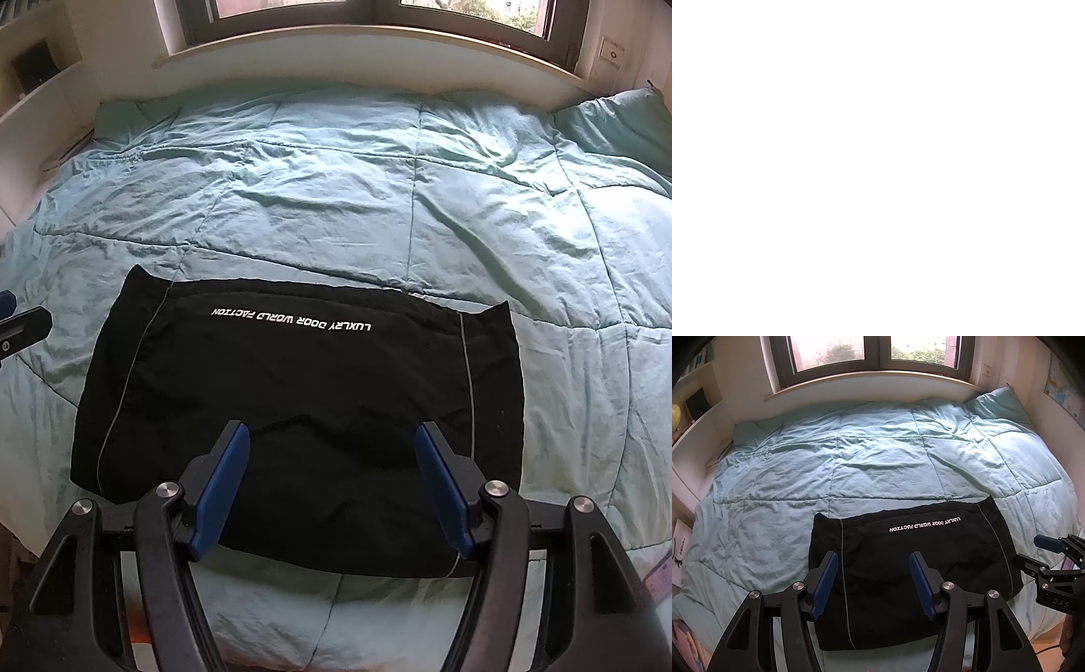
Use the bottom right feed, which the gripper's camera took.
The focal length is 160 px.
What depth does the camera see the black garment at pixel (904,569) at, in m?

0.303

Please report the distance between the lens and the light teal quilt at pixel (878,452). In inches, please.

23.8

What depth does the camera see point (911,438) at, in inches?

25.5

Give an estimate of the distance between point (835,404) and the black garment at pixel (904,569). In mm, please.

922

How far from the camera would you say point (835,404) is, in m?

0.755

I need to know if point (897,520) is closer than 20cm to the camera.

no

